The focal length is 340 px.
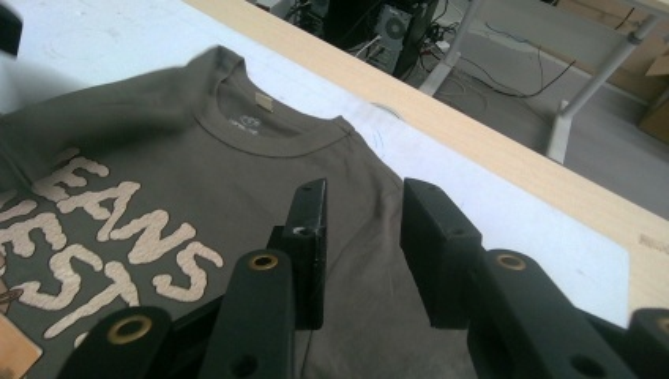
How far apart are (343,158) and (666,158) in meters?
1.966

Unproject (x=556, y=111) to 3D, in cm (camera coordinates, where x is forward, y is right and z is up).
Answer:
(163.7, 106.7, 37.2)

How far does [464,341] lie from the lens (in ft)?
0.640

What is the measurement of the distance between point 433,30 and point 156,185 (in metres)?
1.868

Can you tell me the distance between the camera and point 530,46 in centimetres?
198.6

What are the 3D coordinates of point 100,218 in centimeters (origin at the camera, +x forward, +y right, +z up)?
(20.2, -13.9, -1.8)

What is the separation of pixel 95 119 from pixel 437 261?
26.9 centimetres

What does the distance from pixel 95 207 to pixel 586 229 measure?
0.349m

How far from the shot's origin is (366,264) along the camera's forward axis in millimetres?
214

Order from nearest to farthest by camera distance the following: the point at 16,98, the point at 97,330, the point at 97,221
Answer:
the point at 97,330, the point at 97,221, the point at 16,98

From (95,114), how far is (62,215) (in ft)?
0.293

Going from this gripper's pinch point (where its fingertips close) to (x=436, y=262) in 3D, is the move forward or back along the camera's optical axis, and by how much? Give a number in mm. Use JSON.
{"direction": "back", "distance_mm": 34}

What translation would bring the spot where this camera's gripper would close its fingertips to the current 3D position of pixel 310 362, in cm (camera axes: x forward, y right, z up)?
(6.1, -2.1, -8.2)

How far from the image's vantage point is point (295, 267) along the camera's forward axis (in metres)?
0.077

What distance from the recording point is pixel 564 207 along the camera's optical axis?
301mm

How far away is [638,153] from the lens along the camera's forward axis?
1524 mm

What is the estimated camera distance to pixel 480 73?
174.4cm

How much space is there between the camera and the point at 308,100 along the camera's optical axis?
0.307 meters

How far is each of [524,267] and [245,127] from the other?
0.788 ft

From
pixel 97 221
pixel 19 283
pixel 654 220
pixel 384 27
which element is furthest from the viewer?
pixel 384 27

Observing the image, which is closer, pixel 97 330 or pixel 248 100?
pixel 97 330

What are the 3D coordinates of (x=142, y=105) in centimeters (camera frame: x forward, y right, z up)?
(26.8, -15.0, 6.6)

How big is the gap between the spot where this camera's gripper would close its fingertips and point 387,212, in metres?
0.131

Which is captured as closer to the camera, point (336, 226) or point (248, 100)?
point (336, 226)

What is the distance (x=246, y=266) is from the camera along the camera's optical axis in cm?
6.9

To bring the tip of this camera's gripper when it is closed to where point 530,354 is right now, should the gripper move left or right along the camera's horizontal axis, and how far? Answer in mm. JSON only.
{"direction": "right", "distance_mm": 19}

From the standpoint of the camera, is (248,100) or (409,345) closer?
(409,345)
